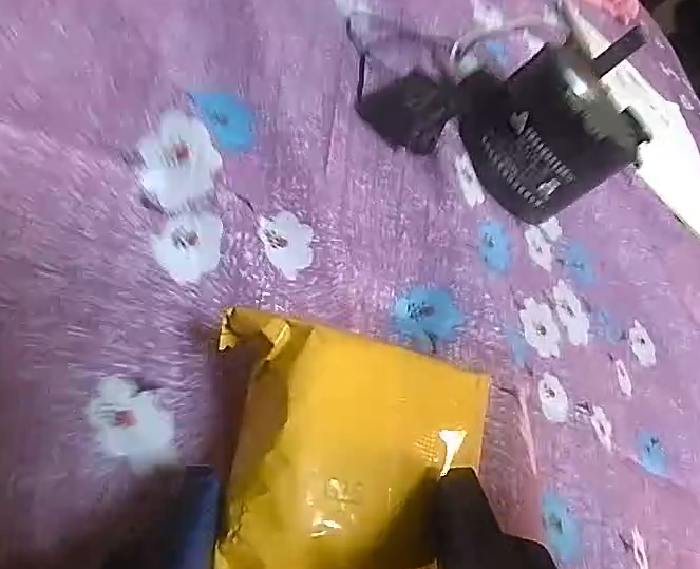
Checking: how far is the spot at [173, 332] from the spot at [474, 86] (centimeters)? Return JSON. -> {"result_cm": 16.4}
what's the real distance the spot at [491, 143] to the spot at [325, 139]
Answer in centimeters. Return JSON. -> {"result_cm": 7.3}
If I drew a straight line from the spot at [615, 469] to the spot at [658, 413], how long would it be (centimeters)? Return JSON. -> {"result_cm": 5.8}
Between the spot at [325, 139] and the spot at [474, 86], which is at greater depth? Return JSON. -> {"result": "spot at [474, 86]"}
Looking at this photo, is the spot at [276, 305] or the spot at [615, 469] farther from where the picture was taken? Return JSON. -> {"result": "spot at [615, 469]"}
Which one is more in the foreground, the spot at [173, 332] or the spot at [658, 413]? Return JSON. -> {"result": "spot at [173, 332]"}
